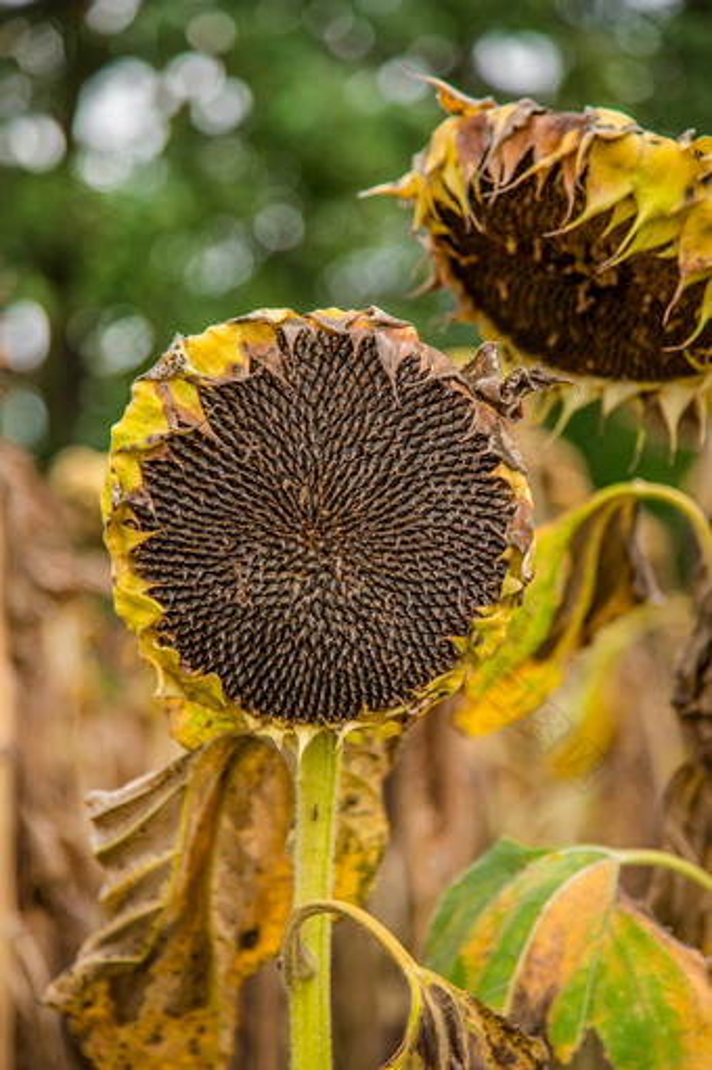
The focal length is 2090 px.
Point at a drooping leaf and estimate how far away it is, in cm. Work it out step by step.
Position in the image: (560, 608)
Edge pixels: (476, 733), (643, 484)
Apparent size = sqrt((643 - 476)^2 + (733 - 484)^2) = 300 px
Physical size: about 14.0 cm
Depth = focal length * physical size / apparent size = 2090 * 14.0 / 300 = 97.5 cm
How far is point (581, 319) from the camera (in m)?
0.88
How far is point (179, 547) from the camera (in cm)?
71.4
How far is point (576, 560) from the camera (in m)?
1.00
